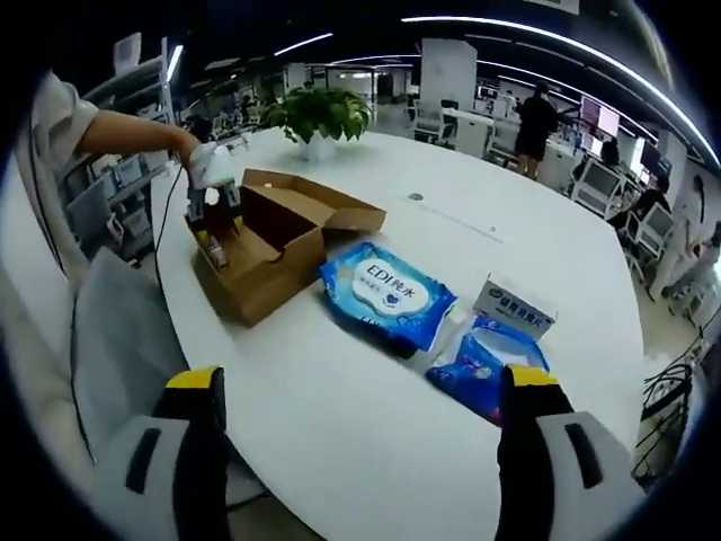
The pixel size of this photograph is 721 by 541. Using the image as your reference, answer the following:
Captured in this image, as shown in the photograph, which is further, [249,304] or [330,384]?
[249,304]

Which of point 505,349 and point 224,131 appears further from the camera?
point 224,131

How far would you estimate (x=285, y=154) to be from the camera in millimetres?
932

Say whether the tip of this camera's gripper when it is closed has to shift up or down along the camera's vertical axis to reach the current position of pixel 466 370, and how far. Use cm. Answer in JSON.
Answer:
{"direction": "down", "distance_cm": 5.6}

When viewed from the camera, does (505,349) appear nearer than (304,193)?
Yes

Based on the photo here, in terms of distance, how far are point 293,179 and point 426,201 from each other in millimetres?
347

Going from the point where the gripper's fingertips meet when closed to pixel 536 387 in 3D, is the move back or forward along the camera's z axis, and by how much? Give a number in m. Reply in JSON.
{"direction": "back", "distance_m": 0.055}

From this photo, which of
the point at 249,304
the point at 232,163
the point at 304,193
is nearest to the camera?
the point at 249,304

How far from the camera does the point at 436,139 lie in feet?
9.855

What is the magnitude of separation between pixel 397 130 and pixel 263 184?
4.835m

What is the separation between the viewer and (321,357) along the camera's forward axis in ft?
0.910

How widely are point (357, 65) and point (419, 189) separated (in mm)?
6093

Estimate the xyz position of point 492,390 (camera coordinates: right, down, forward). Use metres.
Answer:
(0.140, 0.132, 0.199)

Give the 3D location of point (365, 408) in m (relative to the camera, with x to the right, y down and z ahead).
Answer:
(0.005, 0.157, 0.229)

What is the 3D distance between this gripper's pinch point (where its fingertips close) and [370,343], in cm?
17.1

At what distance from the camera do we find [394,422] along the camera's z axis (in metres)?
0.216

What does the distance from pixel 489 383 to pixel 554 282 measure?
0.302m

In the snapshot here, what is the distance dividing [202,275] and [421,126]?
3500mm

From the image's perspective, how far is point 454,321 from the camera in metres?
0.310

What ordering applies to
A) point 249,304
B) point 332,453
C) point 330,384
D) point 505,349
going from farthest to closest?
point 249,304
point 330,384
point 505,349
point 332,453

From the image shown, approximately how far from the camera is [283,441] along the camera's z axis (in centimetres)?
19.6

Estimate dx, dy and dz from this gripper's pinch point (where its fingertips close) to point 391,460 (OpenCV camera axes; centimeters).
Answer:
(2.0, 14.4, 5.5)

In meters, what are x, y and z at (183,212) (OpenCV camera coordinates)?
(-0.581, -0.176, 0.600)

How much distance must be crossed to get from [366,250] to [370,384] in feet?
0.653

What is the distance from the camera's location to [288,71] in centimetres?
446.6

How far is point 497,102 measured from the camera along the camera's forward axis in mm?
3547

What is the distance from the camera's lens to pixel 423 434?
0.202 metres
